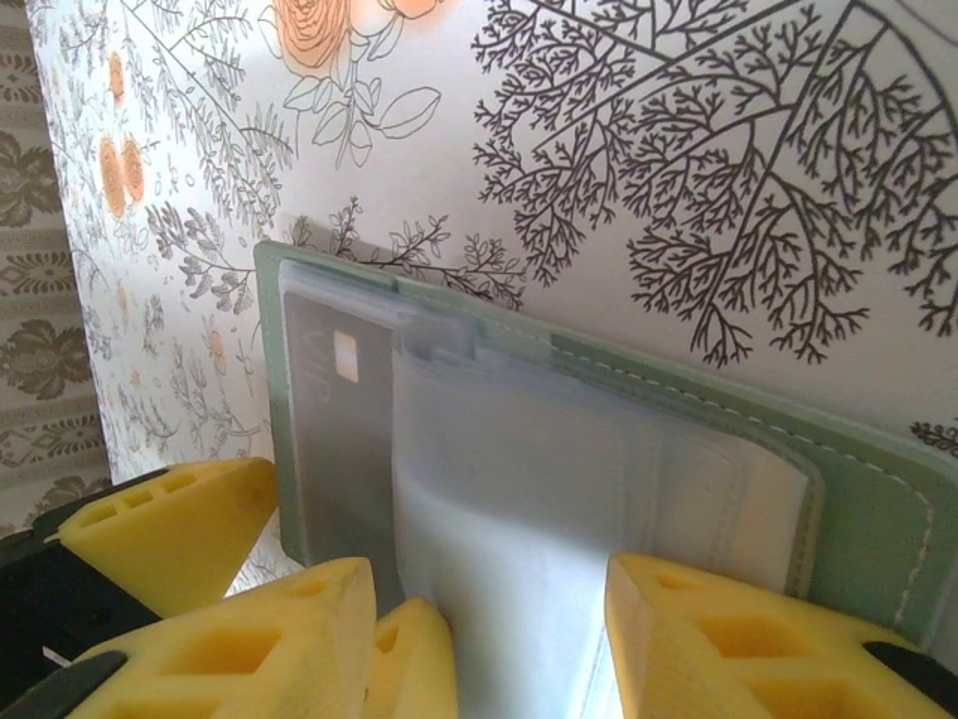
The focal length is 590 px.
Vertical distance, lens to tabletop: 8 centimetres
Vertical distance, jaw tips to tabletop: 2 centimetres
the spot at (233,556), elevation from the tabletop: 2 centimetres
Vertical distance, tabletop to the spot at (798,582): 0 centimetres
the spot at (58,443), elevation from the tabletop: 2 centimetres
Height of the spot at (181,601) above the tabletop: 4 centimetres
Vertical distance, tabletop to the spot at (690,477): 0 centimetres
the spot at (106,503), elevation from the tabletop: 5 centimetres
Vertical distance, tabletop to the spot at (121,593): 5 centimetres
